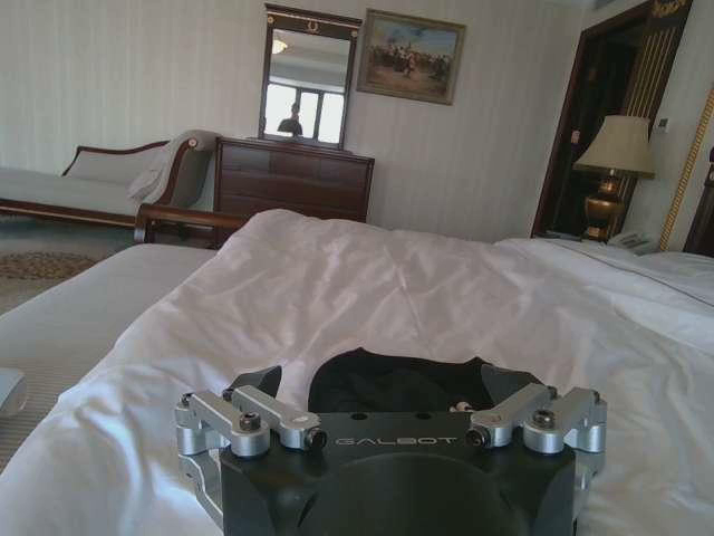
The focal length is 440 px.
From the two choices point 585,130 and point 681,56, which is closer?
point 681,56

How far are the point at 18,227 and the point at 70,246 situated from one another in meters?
0.628

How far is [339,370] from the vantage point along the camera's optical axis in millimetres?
585

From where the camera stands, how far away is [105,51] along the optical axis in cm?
333.3

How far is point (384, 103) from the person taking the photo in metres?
3.557

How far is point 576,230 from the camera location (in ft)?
12.234

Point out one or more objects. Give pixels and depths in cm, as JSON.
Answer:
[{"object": "shirt", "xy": [391, 385], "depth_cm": 56.2}]

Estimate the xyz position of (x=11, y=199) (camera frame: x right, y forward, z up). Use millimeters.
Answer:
(-2301, 2889, 497)

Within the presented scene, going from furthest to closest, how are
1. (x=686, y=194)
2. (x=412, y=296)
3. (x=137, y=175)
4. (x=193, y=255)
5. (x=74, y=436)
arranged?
(x=137, y=175), (x=686, y=194), (x=193, y=255), (x=412, y=296), (x=74, y=436)

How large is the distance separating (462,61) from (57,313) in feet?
11.186

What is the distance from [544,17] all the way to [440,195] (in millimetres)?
1601

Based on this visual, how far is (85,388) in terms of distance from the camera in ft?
1.567

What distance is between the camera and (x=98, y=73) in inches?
132.77

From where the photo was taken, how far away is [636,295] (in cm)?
117.4

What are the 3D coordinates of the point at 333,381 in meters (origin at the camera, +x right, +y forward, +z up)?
(-0.033, 0.565, -0.137)

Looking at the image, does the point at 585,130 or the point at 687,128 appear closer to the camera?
the point at 687,128

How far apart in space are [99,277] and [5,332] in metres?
0.393

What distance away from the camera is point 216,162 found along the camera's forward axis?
10.387 ft
